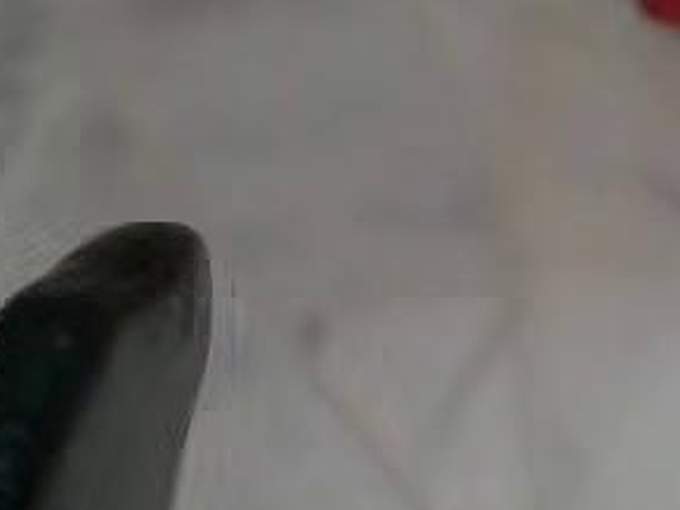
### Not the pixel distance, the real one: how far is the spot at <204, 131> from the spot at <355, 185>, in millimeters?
About 142 millimeters, straight-line.

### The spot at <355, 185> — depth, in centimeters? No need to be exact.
I'd say 83 centimeters.

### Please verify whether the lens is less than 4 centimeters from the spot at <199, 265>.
No

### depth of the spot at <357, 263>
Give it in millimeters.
It's 807 millimeters away.

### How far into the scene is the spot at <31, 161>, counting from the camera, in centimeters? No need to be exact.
85 centimeters from the camera.

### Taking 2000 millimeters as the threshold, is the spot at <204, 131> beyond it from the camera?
No

